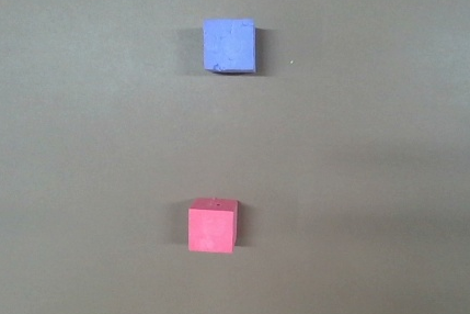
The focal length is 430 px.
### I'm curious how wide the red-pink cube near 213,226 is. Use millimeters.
66 mm

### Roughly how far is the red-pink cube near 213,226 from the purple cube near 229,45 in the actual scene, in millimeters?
230 mm

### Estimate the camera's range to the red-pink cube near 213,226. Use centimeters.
56.4 cm

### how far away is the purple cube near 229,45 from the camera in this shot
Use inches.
20.2 in

